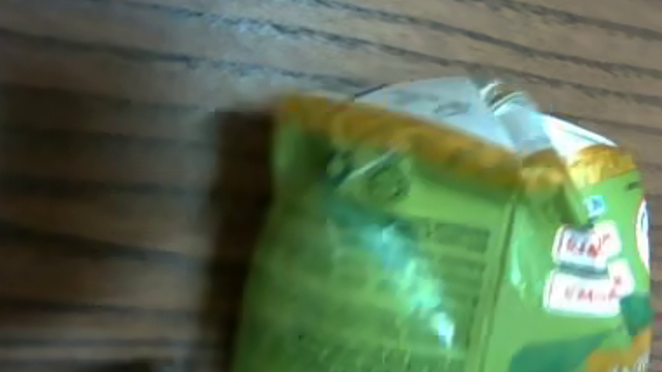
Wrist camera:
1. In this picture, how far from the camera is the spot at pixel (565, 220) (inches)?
roughly 2.9in
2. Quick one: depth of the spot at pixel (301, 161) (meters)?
roughly 0.084m
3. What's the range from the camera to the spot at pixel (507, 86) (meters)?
roughly 0.124m
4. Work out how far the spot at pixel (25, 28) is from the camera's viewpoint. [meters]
roughly 0.093m
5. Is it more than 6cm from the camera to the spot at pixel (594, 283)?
yes
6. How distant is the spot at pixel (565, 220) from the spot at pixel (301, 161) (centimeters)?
roughly 3.8cm
